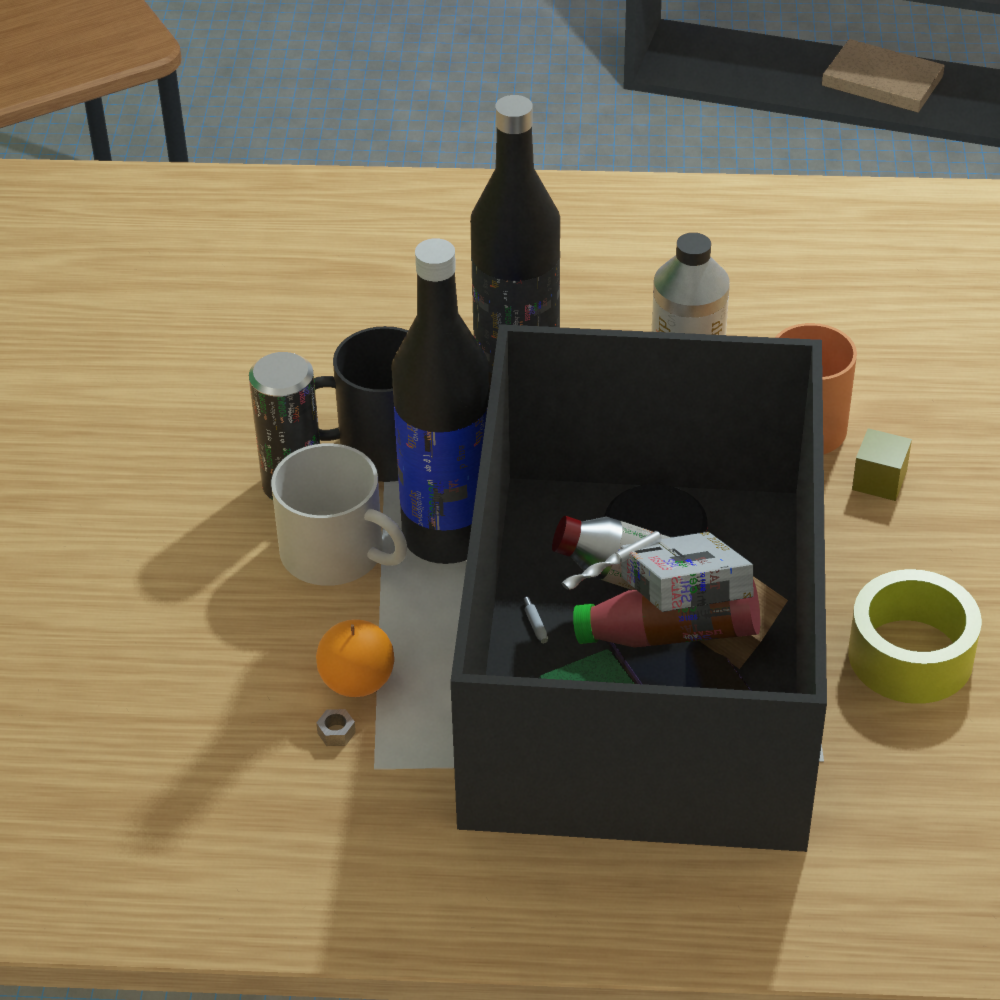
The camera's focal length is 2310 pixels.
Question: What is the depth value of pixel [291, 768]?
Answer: 1.77 meters.

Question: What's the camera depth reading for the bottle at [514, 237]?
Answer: 1.91 meters.

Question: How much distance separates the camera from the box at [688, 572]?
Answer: 1.70 meters.

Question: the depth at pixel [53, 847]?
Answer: 1.72 meters.

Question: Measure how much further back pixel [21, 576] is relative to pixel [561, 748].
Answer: 0.27 meters.

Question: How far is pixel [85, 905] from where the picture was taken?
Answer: 1.68 meters.

